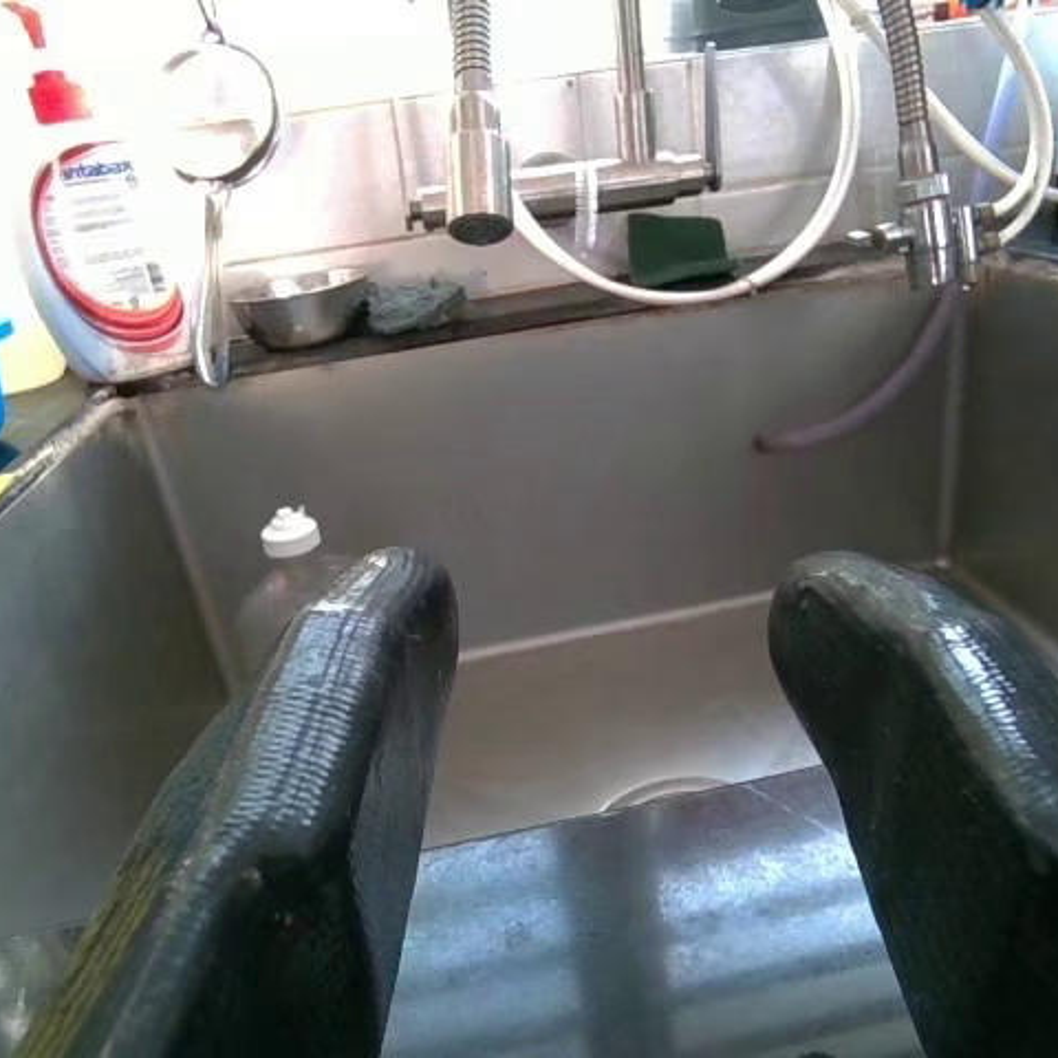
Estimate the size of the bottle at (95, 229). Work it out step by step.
Physical size ~ 15.1 cm
Opposite edges: (78, 84), (114, 380)
Size in pixels = sqrt((114 - 78)**2 + (380 - 84)**2) = 298 px
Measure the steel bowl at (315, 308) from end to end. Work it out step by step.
Physical size ~ 7.1 cm
Opposite edges: (238, 319), (363, 302)
Size in pixels = sqrt((363 - 238)**2 + (319 - 302)**2) = 126 px
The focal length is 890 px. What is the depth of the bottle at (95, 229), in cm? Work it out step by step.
Depth = focal length * physical size / size in pixels = 890 * 15.1 / 298 = 45.1 cm
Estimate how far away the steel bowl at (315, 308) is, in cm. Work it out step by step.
Depth = focal length * physical size / size in pixels = 890 * 7.1 / 126 = 50.2 cm
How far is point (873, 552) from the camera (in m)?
0.619
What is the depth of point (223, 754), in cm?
6.3
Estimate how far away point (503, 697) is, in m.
0.568
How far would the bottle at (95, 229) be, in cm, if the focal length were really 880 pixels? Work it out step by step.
Depth = focal length * physical size / size in pixels = 880 * 15.1 / 298 = 44.6 cm
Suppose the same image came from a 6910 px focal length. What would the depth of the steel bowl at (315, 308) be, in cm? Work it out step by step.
Depth = focal length * physical size / size in pixels = 6910 * 7.1 / 126 = 389.4 cm
